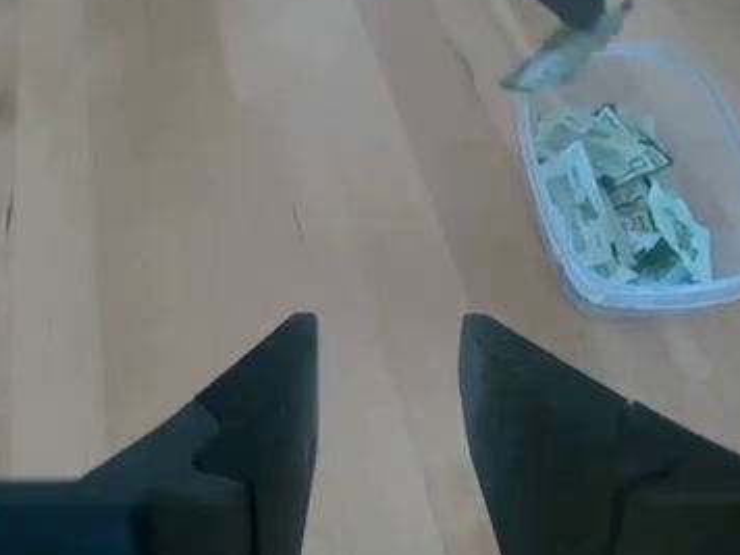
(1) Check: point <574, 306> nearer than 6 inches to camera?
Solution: no
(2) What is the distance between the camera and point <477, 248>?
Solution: 13.9 inches
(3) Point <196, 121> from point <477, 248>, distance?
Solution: 7.3 inches
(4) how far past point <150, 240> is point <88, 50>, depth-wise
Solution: 2.7 inches
